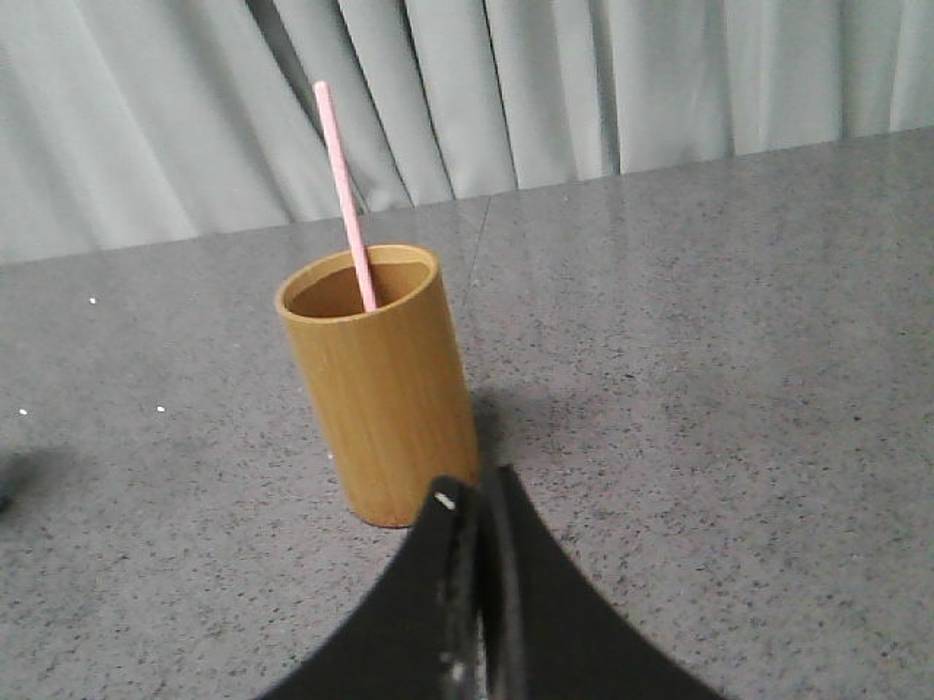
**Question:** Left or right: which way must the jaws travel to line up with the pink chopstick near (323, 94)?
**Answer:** Confirmed: left.

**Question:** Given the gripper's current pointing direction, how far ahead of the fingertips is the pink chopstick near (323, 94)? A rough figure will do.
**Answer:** That'd be 11 in.

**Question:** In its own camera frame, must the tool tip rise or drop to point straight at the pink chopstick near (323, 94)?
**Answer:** Move up in the image.

